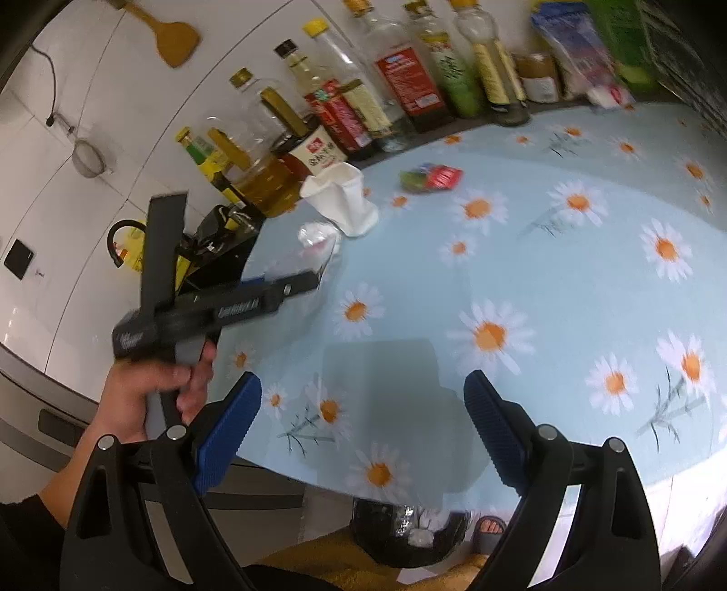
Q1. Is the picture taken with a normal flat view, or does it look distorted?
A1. Distorted, with a wide fisheye look

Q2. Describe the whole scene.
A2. A table with a light blue, flower-patterned cover has a row of bottles along its far edge, with a few small items in front of them. On the left, a hand holds a black gripper device near a white tiled wall. Two dark gripper fingers reach in from the bottom of the view.

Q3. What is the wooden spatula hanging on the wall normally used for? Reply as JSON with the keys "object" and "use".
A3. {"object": "wooden spatula", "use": "stirring and turning food while cooking"}

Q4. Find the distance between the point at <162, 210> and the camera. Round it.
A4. Along the camera's viewing axis, the point at <162, 210> is 6 inches out.

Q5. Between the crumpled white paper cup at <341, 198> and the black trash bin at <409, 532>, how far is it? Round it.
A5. The direct distance between the black trash bin at <409, 532> and the crumpled white paper cup at <341, 198> works out to 25 inches.

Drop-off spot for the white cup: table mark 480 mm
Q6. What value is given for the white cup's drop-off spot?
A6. 480 mm

